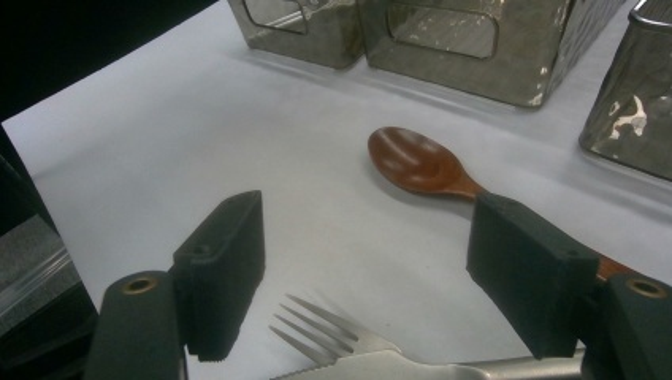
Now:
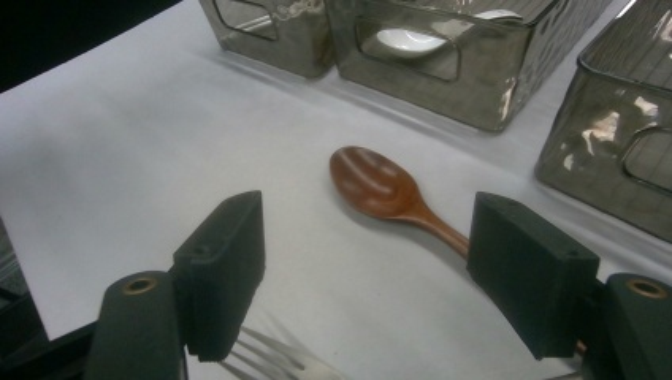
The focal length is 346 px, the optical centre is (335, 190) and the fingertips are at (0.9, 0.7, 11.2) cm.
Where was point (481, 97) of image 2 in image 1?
[517, 74]
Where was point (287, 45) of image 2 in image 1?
[316, 38]
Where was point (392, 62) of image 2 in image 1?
[424, 45]
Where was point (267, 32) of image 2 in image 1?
[296, 27]
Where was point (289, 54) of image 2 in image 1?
[318, 47]
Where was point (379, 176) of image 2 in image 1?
[420, 153]
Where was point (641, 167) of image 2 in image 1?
out of view
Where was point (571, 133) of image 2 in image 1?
[620, 98]
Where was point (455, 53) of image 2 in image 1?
[492, 28]
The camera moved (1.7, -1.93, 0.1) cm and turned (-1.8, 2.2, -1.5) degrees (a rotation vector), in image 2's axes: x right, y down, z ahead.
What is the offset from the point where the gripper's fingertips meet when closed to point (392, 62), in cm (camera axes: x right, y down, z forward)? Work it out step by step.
Same point in image 1: (424, 45)
Lens distortion: small
With the camera's turn undone = (424, 45) rotated by (1.8, -2.2, 1.5) degrees = (415, 36)
Parallax in y = 36 - 62 = -26 px
Pixels from centre = 36 - 190 = -154 px
Depth = (focal length · move down - pixels from centre · move ahead) / parallax = (346 · (-1.93) - (-154) · 0.1) / (-26) = (-667.78 - (-15.4)) / (-26) = -652.38 / (-26) = 25.1 cm
Right of the camera = (x - centre x) · depth / focal length = (392 - 335) · 25.1 / 346 = 4.1 cm
Down from the camera = (y - centre y) · depth / focal length = (62 - 190) · 25.1 / 346 = -9.3 cm
Offset = (right, down, depth) - fingertips = (4.1, -9.3, 25.1) - (0.9, 0.7, 11.2) = (3.2, -10.0, 13.9) cm
If I closed now, would that point be between the fingertips? no
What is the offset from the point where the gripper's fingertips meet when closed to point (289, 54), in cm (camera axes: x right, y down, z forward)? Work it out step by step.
Same point in image 1: (318, 47)
Lens distortion: small
With the camera's turn undone = (318, 47) rotated by (1.8, -2.2, 1.5) degrees = (308, 33)
Parallax in y = 33 - 54 = -21 px
Pixels from centre = 33 - 190 = -157 px
Depth = (focal length · move down - pixels from centre · move ahead) / parallax = (346 · (-1.93) - (-157) · 0.1) / (-21) = (-667.78 - (-15.7)) / (-21) = -652.08 / (-21) = 31.1 cm
Right of the camera = (x - centre x) · depth / focal length = (289 - 335) · 31.1 / 346 = -4.1 cm
Down from the camera = (y - centre y) · depth / focal length = (54 - 190) · 31.1 / 346 = -12.2 cm
Offset = (right, down, depth) - fingertips = (-4.1, -12.2, 31.1) - (0.9, 0.7, 11.2) = (-5.0, -12.9, 19.9) cm
If I closed now, would that point be between the fingertips? no
